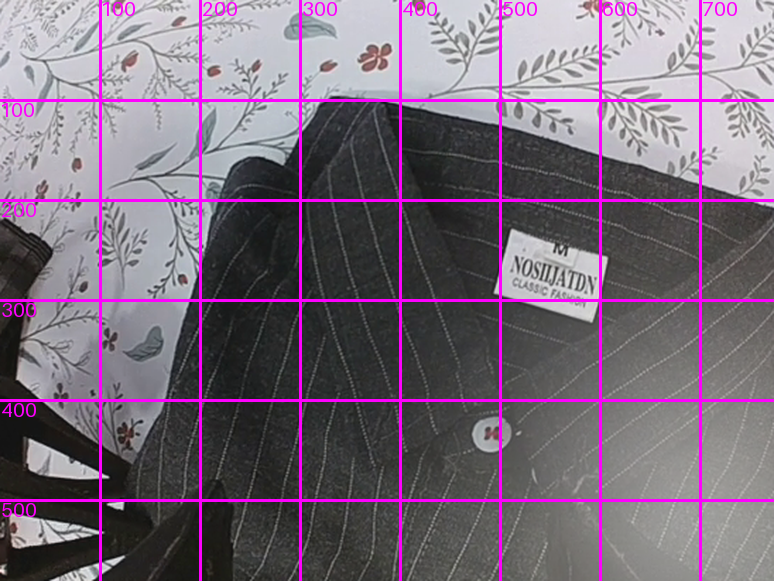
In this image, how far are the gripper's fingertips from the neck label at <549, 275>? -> 8.3 cm
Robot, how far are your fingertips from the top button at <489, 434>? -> 4.5 cm
